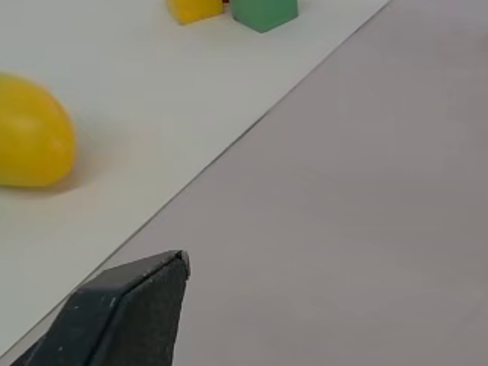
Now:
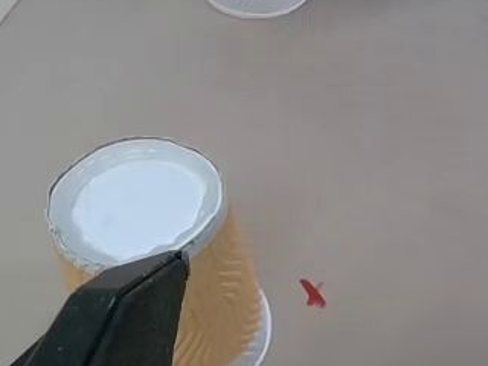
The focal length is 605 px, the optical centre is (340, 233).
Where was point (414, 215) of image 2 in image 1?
out of view
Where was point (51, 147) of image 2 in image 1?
[353, 157]
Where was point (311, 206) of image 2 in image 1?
out of view
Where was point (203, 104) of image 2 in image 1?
out of view
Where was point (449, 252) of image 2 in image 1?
out of view
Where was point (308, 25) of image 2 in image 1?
out of view
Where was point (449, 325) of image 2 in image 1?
out of view
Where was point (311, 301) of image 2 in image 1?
out of view
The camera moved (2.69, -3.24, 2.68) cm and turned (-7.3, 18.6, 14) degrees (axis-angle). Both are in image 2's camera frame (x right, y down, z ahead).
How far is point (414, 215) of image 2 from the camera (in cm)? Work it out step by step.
In image 1: out of view, so can't triangulate
Depth by eye ≈ 29.0 cm
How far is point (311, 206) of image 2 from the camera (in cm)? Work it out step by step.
In image 1: out of view, so can't triangulate
Depth by eye ≈ 29.1 cm
